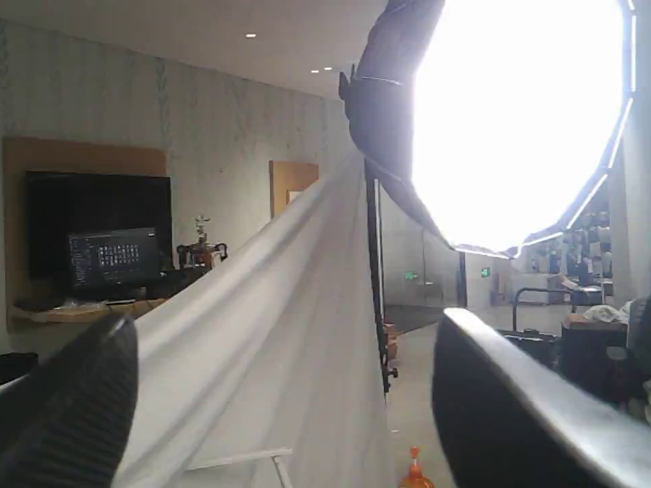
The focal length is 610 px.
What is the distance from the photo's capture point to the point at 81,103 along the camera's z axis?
4193 millimetres

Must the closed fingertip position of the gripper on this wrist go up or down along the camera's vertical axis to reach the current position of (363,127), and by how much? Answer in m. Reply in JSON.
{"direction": "up", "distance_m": 0.327}

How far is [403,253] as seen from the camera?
23.979 ft

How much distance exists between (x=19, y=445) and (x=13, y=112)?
4318mm

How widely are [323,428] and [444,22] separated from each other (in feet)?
4.191

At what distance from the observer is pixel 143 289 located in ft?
13.083

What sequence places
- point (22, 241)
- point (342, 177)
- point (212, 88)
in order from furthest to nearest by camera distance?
point (212, 88) > point (22, 241) > point (342, 177)

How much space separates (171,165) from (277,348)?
3.358 meters

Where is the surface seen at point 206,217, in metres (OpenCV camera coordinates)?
(-1.009, -0.220, 5.118)

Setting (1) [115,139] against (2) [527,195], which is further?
(1) [115,139]

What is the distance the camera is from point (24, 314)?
11.557ft

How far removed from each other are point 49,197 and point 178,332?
2.903 metres

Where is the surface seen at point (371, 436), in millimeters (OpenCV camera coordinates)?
(151, 640, 2102)

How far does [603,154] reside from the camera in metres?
1.780

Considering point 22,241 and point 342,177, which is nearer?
point 342,177

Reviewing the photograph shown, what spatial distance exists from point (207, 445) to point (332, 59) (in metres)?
4.174

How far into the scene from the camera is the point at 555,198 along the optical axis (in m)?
1.729

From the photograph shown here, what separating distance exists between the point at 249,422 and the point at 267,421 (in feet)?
0.209

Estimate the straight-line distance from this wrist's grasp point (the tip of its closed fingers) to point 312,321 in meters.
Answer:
1.827

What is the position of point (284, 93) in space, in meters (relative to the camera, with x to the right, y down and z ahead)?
(-0.395, -1.454, 5.828)

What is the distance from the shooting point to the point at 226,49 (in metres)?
4.779

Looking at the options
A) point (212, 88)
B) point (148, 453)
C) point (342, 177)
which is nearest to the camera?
point (148, 453)

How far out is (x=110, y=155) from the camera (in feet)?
14.313

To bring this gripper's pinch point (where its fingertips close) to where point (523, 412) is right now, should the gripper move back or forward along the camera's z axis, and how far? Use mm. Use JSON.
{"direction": "back", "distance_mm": 36}

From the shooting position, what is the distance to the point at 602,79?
168.7cm

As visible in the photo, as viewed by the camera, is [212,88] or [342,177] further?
[212,88]

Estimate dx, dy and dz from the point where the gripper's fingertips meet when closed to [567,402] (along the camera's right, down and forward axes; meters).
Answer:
(0.040, -0.001, -0.036)
